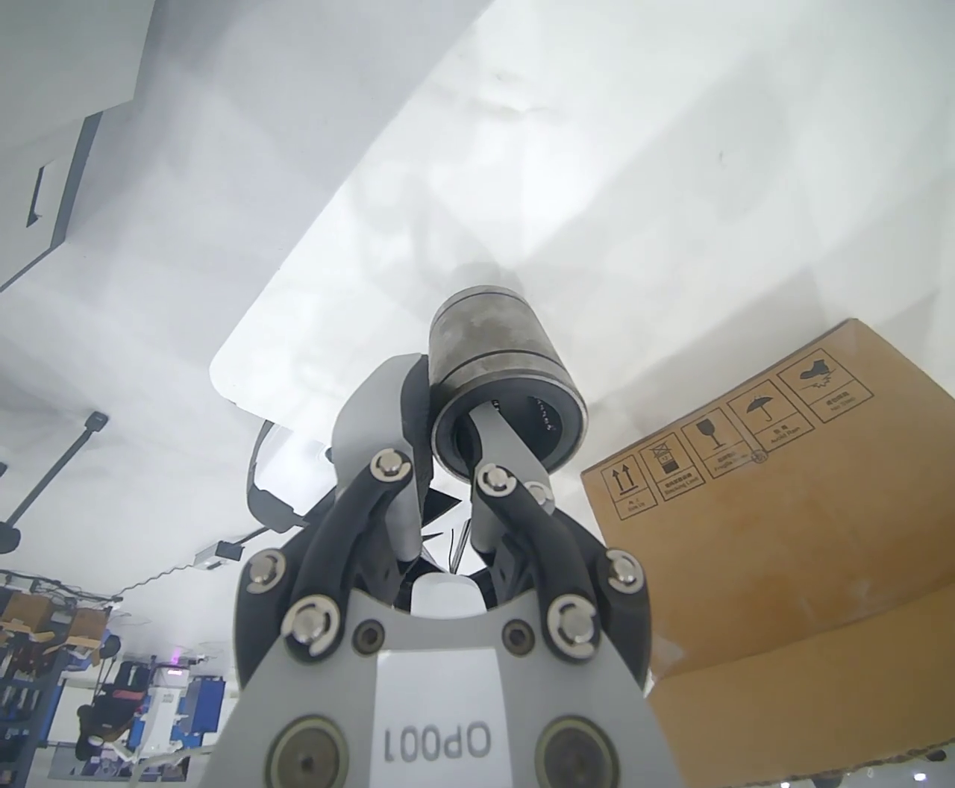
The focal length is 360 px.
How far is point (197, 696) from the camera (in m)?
3.323
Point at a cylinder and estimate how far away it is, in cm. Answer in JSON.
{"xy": [503, 364], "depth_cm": 11.7}
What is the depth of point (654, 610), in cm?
24.4
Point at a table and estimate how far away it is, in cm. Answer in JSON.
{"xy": [597, 186], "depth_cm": 15.5}
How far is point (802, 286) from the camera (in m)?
0.206
